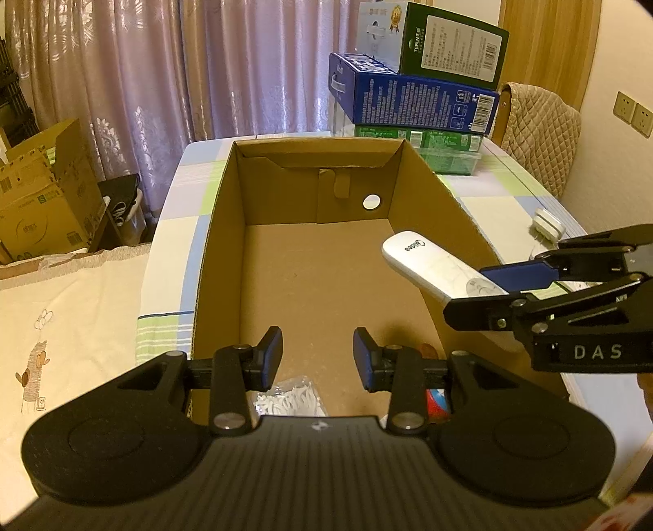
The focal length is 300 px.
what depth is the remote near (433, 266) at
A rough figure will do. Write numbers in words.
Eighteen centimetres
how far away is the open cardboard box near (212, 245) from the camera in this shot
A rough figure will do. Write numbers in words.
Twenty-two centimetres
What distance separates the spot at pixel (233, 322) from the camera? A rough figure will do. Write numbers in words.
Twenty-seven centimetres
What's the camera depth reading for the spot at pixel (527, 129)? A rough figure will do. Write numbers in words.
Sixty-six centimetres
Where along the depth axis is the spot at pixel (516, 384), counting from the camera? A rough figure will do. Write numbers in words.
Seven centimetres
